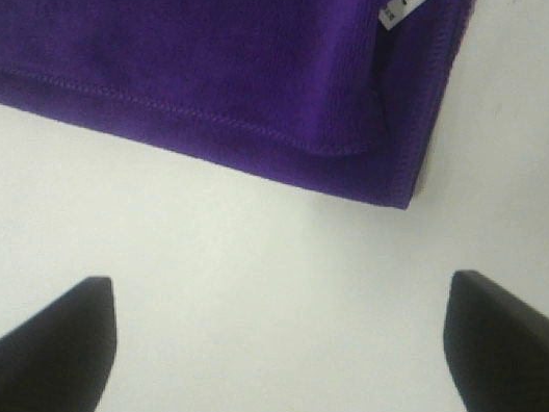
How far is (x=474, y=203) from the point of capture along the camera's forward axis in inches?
7.88

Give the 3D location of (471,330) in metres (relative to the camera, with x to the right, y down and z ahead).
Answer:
(0.040, 0.025, 0.108)

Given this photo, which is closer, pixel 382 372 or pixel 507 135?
pixel 507 135

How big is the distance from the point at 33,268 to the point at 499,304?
0.778 ft

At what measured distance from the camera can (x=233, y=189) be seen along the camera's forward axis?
227 mm

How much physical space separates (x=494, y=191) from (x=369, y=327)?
77 mm

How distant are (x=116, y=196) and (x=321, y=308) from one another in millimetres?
107

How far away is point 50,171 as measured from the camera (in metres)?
0.25

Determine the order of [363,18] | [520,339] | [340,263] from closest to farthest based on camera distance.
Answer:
[520,339] < [363,18] < [340,263]

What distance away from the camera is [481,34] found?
18.2 cm

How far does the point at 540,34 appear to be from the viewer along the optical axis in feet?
0.58

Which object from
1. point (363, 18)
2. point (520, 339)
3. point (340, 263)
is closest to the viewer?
point (520, 339)

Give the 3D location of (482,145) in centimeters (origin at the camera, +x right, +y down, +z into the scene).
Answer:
(7.8, -2.3, 19.3)

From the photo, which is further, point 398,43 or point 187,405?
point 187,405

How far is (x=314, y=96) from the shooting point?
0.656ft

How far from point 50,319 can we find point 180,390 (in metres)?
0.18

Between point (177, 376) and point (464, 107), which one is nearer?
point (464, 107)

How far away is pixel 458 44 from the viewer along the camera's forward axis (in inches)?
7.29

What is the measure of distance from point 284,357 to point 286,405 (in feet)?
0.08

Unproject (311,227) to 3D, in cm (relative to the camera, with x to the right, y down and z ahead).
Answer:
(1.6, 0.9, 22.1)

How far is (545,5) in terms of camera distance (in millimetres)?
174

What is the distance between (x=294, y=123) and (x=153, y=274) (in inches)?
4.04

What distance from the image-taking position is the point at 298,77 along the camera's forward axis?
7.90 inches
